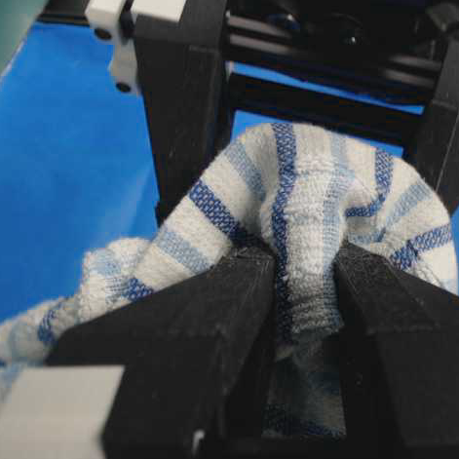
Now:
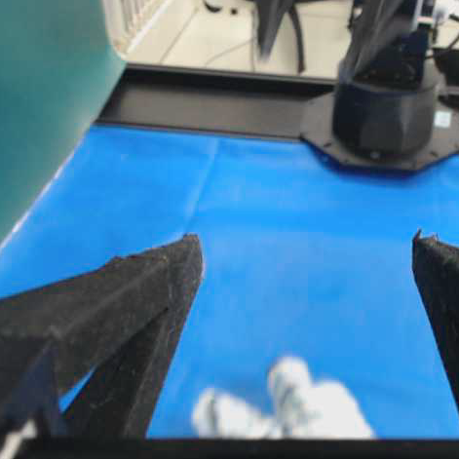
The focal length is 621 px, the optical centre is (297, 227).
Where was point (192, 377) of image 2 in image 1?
hidden
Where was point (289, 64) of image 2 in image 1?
out of view
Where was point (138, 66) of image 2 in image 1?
out of view
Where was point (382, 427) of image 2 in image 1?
hidden
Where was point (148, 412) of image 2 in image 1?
on the gripper
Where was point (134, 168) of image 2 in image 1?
[87, 82]
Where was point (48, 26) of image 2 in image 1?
out of view
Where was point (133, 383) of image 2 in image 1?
on the gripper
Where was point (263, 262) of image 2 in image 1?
hidden
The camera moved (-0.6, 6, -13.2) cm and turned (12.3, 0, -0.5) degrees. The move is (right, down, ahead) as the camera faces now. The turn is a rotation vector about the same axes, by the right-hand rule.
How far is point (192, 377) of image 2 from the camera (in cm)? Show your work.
In image 1: hidden, so can't triangulate
Estimated depth ≈ 50.7 cm
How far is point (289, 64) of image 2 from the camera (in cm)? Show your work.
In image 1: out of view, so can't triangulate
Estimated depth ≈ 152.0 cm
